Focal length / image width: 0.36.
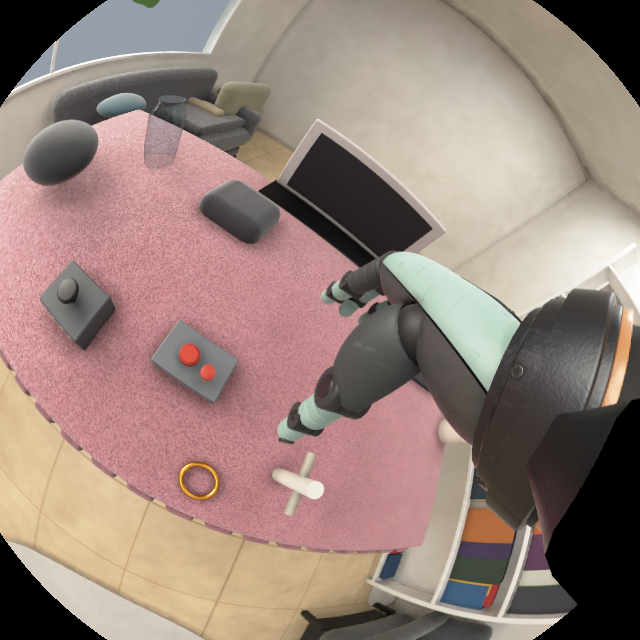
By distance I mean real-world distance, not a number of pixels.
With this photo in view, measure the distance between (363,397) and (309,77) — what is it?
3.270m

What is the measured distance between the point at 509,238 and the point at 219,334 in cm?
344.2

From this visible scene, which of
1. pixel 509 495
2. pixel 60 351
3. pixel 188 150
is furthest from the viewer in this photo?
pixel 188 150

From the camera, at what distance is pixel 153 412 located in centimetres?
28.9

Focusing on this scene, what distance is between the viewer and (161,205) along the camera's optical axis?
43.0 centimetres

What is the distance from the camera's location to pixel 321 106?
75.98 inches

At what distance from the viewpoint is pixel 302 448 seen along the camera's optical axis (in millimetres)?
405

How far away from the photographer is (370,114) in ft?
6.133

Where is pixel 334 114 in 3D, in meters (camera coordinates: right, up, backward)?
(0.172, 2.435, -1.980)

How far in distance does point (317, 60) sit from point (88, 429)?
3396 millimetres

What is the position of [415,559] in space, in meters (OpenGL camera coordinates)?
(0.668, -1.674, -0.888)

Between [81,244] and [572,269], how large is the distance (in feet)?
10.183

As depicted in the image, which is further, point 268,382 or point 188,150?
point 188,150

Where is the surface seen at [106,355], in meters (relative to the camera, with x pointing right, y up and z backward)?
(-0.363, -0.060, -0.272)

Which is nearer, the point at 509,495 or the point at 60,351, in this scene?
the point at 509,495

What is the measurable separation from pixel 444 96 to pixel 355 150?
8.009 ft

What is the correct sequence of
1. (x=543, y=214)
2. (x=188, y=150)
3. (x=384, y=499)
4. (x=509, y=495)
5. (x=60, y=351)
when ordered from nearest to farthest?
(x=509, y=495) < (x=60, y=351) < (x=384, y=499) < (x=188, y=150) < (x=543, y=214)

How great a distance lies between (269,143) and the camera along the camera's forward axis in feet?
7.529

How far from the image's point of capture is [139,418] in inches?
10.65

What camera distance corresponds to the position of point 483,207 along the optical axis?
219.4cm

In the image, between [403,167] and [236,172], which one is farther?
[403,167]

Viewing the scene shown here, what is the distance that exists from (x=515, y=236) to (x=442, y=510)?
3.144 metres

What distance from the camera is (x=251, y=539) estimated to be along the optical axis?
0.285 meters
